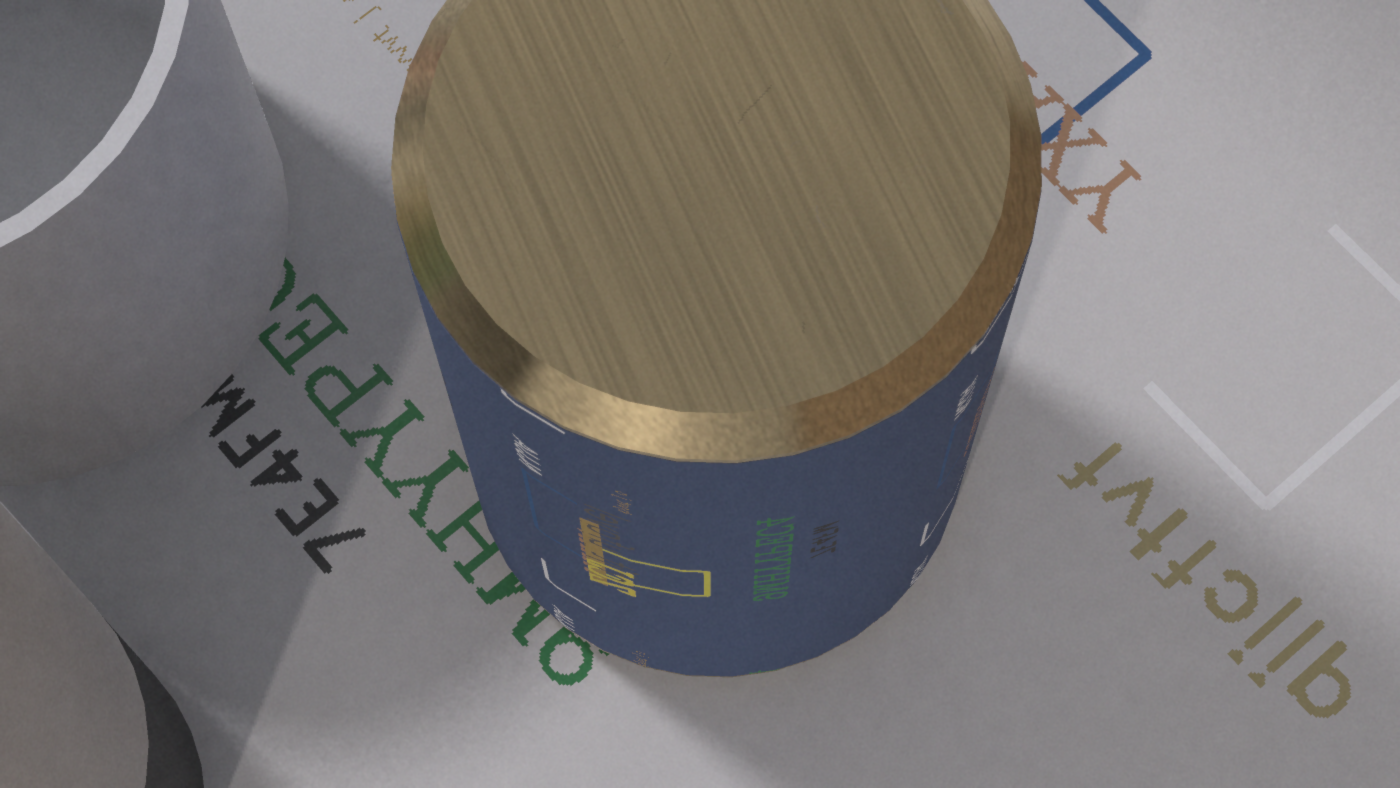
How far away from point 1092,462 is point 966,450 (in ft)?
0.185

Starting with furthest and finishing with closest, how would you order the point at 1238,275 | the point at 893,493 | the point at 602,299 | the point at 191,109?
the point at 1238,275 > the point at 191,109 > the point at 893,493 > the point at 602,299

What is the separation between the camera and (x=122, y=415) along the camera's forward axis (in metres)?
0.377

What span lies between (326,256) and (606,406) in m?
0.135

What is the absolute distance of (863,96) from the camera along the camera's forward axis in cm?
28.9

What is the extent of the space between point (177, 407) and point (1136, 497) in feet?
0.478

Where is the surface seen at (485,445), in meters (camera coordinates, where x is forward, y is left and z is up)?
(0.317, 0.027, -0.006)

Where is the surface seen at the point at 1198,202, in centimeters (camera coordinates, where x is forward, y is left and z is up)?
(40.4, -7.9, 3.0)

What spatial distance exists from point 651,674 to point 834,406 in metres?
0.111

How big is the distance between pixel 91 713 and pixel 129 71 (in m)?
0.138

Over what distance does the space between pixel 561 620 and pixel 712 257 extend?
4.17 inches

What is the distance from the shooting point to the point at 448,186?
0.285m

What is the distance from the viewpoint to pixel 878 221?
0.284 m

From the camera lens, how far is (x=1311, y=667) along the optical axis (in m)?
0.379

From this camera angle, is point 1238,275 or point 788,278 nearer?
point 788,278

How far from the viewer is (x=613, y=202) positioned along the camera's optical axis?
28.5 cm

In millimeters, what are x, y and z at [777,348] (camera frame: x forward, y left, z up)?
(279, -8, 5)

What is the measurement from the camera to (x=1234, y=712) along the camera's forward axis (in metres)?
0.376

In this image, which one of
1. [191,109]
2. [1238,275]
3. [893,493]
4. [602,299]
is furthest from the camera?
[1238,275]

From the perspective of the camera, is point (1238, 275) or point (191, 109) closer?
point (191, 109)

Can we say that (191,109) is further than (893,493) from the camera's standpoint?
Yes

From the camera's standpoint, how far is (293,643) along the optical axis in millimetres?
381

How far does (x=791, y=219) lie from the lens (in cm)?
28.4
